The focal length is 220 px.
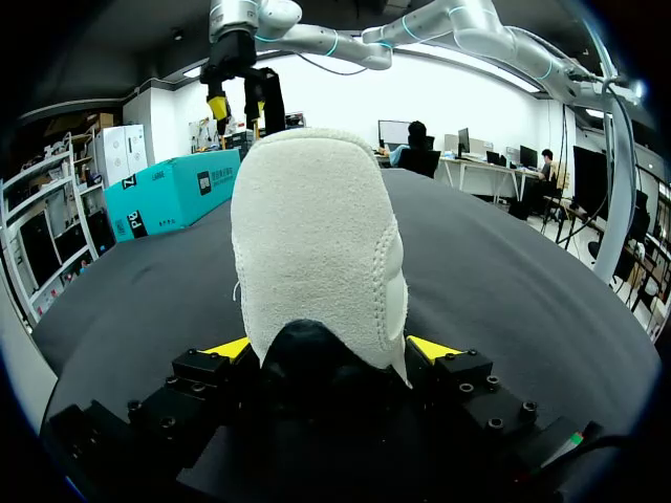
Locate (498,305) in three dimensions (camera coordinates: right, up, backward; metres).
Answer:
(0.139, -0.041, -0.146)

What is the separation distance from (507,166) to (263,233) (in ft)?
13.09

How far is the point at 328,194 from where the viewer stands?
72 millimetres

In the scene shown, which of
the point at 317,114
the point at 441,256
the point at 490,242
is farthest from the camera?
the point at 317,114

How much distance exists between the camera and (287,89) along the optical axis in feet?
8.10

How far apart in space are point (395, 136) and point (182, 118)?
11.365 ft

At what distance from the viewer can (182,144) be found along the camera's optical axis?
8.855 ft

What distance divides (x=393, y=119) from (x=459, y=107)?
128.9 cm

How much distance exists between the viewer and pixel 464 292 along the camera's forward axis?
0.550 feet

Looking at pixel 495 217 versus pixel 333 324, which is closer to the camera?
pixel 333 324

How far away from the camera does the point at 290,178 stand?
71 mm

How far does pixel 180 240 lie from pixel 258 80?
0.34m

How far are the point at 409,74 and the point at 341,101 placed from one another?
121.9 cm

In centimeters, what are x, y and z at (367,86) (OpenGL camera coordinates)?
(48.9, 247.8, -249.6)

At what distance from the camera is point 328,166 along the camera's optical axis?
0.07 meters

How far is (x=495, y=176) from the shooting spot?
3.09 meters

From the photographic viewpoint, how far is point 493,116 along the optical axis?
2602 millimetres

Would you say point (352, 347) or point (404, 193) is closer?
point (352, 347)

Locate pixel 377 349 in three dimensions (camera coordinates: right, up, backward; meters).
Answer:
(0.017, -0.035, -0.078)

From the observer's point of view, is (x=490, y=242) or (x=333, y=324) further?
(x=490, y=242)

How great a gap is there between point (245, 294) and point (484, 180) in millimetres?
4355

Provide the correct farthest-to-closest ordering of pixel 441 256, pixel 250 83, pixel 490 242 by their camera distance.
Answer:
pixel 250 83 → pixel 490 242 → pixel 441 256

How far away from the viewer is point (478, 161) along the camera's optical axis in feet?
8.00
